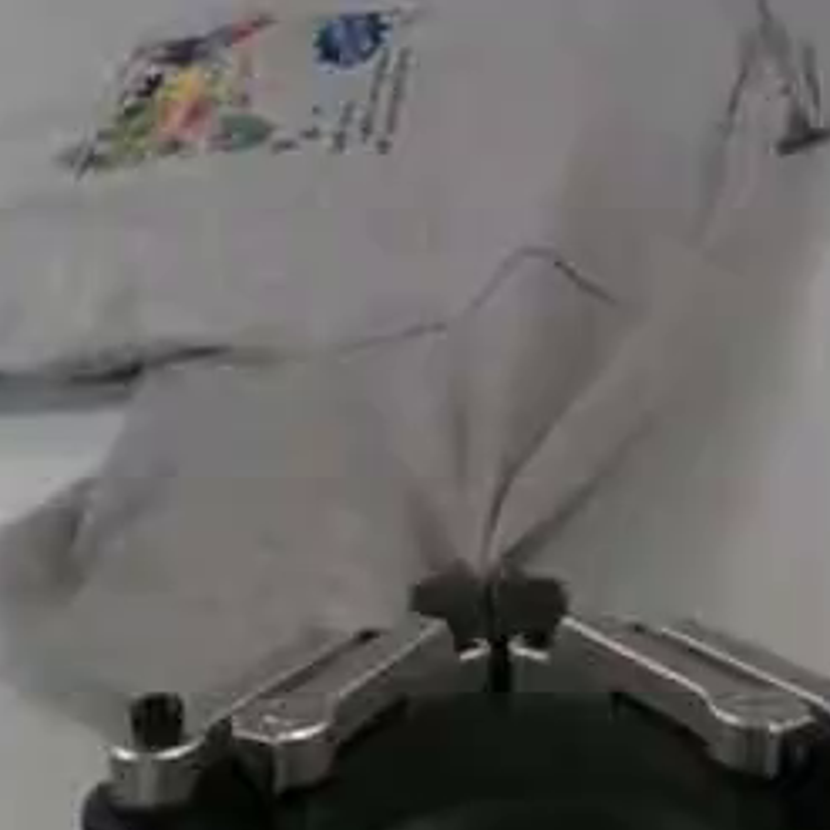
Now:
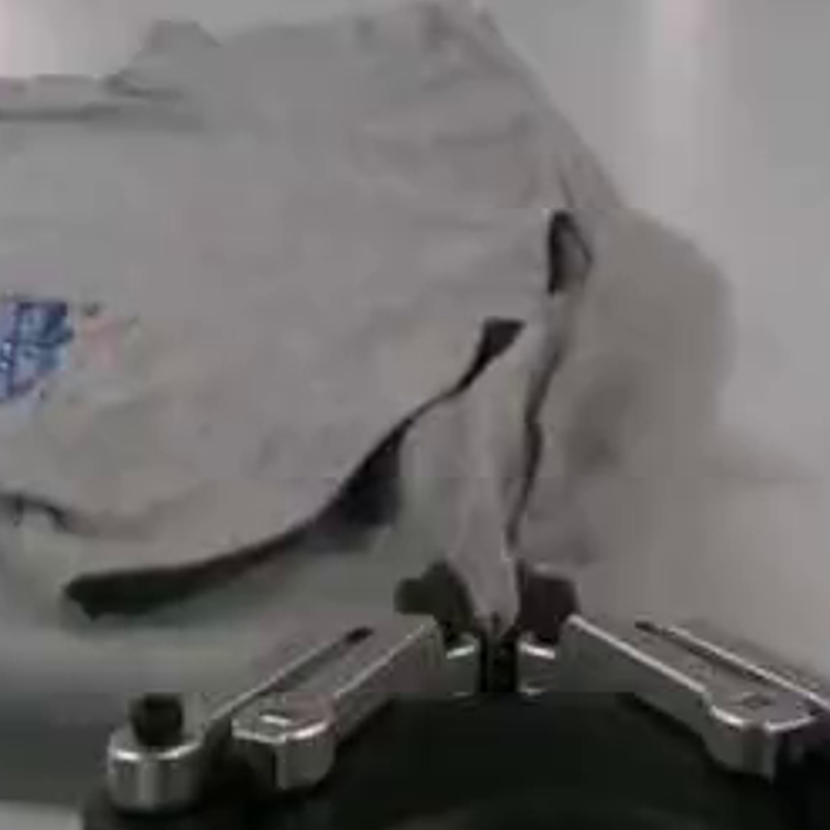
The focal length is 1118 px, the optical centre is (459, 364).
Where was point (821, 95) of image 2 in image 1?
out of view
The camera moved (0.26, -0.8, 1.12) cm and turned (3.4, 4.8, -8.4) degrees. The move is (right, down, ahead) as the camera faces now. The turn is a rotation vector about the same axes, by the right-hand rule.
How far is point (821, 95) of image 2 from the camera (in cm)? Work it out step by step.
Same point in image 1: out of view, so can't triangulate
Estimated depth ≈ 49.7 cm
